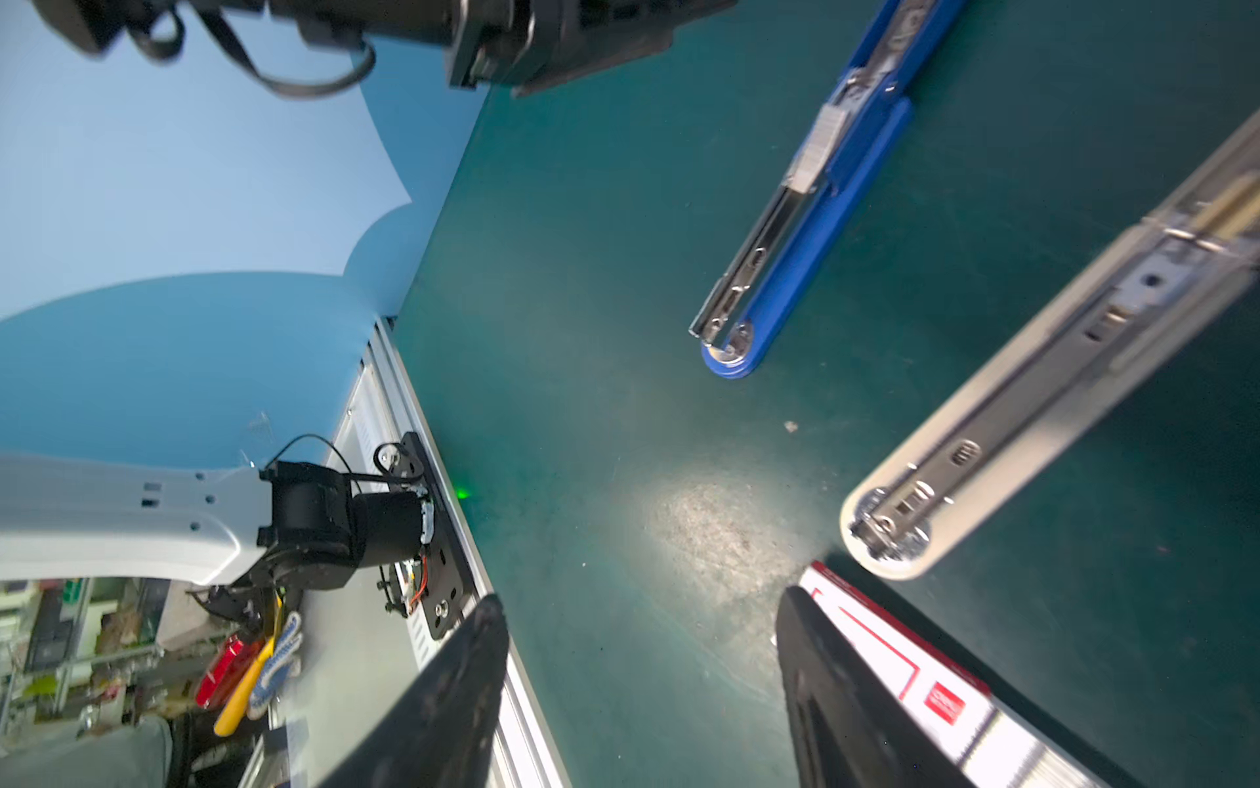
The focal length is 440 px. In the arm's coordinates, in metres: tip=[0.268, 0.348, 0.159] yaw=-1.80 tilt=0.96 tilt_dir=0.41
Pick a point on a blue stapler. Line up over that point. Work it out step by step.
Blue stapler: pixel (863, 116)
Where the gripper would land: (835, 543)
Error right in the picture ≈ 0.040 m
Error up in the picture ≈ 0.175 m
Picture right, in the arm's axes = (cos(yaw), sin(yaw)) = (cos(-1.80), sin(-1.80)) = (-0.227, -0.974)
Picture up, in the arm's axes = (-sin(yaw), cos(yaw)) = (0.974, -0.227)
Move = error right × picture right + error up × picture up = 0.040 × (-0.227, -0.974) + 0.175 × (0.974, -0.227) = (0.161, -0.079) m
Target = tip + move = (0.268, 0.348) + (0.161, -0.079) = (0.429, 0.269) m
Distance to move = √(0.161² + (-0.079)²) = 0.179 m
Already lined up (within 0.02 m)? 0.179 ≥ 0.02, so no
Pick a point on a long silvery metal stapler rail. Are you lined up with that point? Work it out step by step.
Long silvery metal stapler rail: pixel (978, 463)
Where the gripper would land: (835, 543)
Error right in the picture ≈ 0.058 m
Error up in the picture ≈ 0.031 m
Picture right, in the arm's axes = (cos(yaw), sin(yaw)) = (cos(-1.80), sin(-1.80)) = (-0.227, -0.974)
Picture up, in the arm's axes = (-sin(yaw), cos(yaw)) = (0.974, -0.227)
Move = error right × picture right + error up × picture up = 0.058 × (-0.227, -0.974) + 0.031 × (0.974, -0.227) = (0.017, -0.064) m
Target = tip + move = (0.268, 0.348) + (0.017, -0.064) = (0.285, 0.284) m
Distance to move = √(0.017² + (-0.064)²) = 0.066 m
Lined up (within 0.02 m)? 0.066 ≥ 0.02, so no
